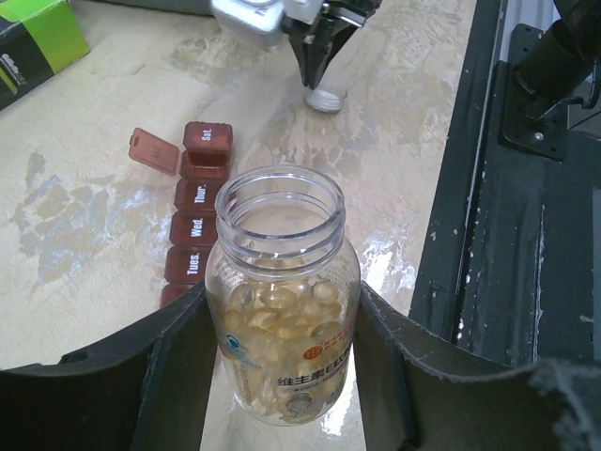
- Estimate depth: the point at column 170, row 272. Roughly is fine. Answer in a sentence.
- The point at column 170, row 272 sits about 25 cm away.
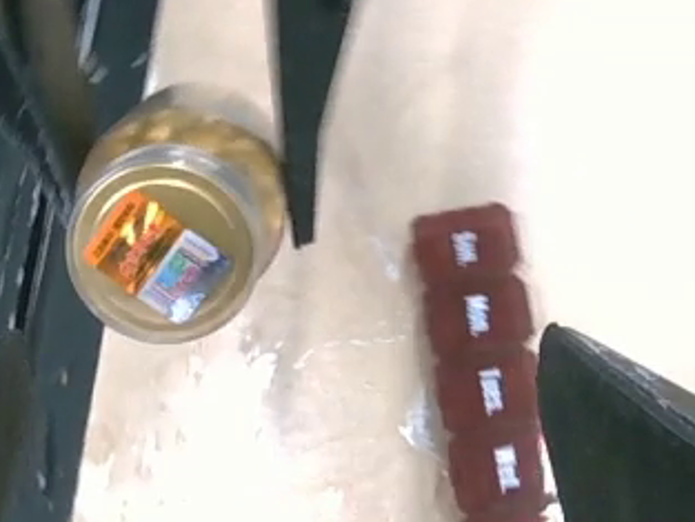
- Estimate depth: the point at column 145, row 132. Roughly is fine. Answer in a sentence.
- The point at column 145, row 132 sits about 20 cm away.
